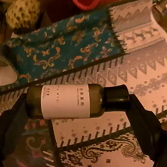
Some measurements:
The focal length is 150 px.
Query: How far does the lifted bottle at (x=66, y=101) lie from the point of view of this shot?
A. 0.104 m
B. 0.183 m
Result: A.
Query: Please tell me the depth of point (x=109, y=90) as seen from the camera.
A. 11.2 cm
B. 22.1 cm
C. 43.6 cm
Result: A.
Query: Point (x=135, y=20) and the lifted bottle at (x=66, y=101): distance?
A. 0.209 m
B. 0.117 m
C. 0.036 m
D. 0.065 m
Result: A.
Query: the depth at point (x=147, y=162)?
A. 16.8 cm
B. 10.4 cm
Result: A.
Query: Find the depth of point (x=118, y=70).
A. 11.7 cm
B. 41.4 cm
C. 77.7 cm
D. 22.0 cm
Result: D.
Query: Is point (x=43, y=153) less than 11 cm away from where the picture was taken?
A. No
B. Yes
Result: A.
